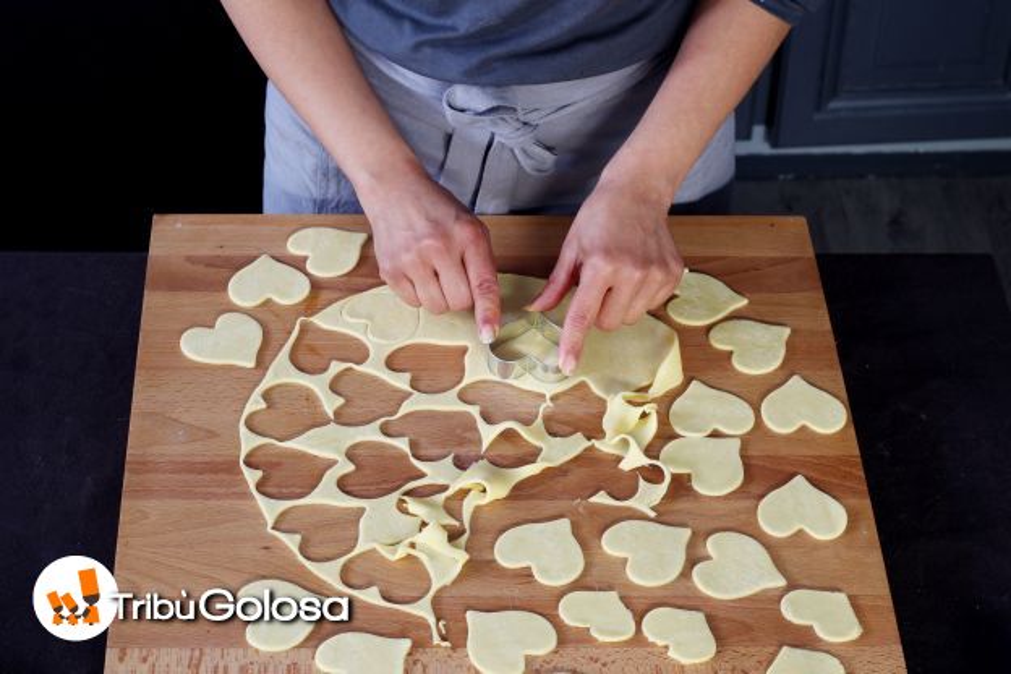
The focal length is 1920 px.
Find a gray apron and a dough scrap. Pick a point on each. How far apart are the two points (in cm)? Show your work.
Gray apron: at (486, 141), depth ≈ 158.1 cm
Dough scrap: at (480, 478), depth ≈ 139.4 cm
Gap in the image plane ≈ 26.4 cm
Depth gap = 158.1 - 139.4 = 18.7 cm
Straight-line distance = √(gap in the image plane² + depth gap²) = √(26.4² + 18.7²) = 32.4 cm
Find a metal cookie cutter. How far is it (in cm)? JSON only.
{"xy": [525, 358], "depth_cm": 148.5}
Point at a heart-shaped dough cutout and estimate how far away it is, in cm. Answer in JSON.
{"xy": [736, 567], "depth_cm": 136.4}
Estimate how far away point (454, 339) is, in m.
1.507
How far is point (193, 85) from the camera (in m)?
2.123
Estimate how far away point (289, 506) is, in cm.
139.1
